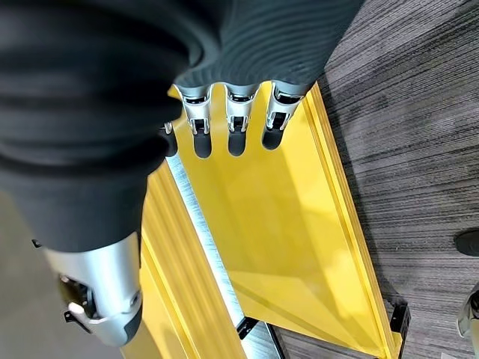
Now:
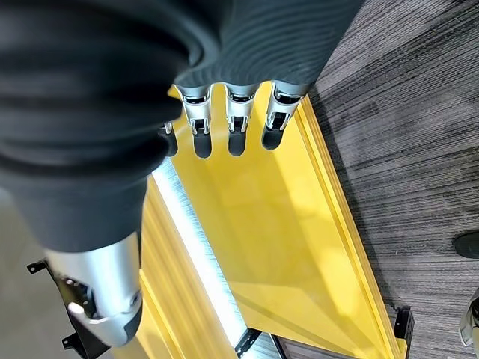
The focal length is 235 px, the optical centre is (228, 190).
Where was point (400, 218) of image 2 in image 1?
[403, 213]
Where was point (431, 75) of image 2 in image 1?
[443, 69]
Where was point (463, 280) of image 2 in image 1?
[462, 277]
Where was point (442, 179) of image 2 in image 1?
[448, 176]
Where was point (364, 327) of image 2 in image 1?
[361, 319]
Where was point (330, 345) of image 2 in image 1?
[327, 336]
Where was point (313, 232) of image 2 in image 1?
[316, 224]
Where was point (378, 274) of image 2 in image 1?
[377, 269]
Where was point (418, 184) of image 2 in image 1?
[424, 180]
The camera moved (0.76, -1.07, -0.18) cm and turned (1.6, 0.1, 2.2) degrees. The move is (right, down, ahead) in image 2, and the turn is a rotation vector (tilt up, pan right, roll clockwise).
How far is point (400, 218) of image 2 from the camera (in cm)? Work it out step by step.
Same point in image 1: (403, 213)
Lens distortion: small
With the camera's turn undone = (403, 213) rotated by (-1.6, -0.1, -2.2) degrees = (404, 213)
Parallax in y = 213 - 218 = -5 px, too small to triangulate
Estimated depth ≈ 54.6 cm
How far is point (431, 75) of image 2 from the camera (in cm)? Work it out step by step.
Same point in image 1: (443, 69)
Lens distortion: small
With the camera's turn undone = (443, 69) rotated by (-1.6, -0.1, -2.2) degrees = (435, 69)
Parallax in y = 69 - 75 = -6 px, too small to triangulate
Estimated depth ≈ 43.6 cm
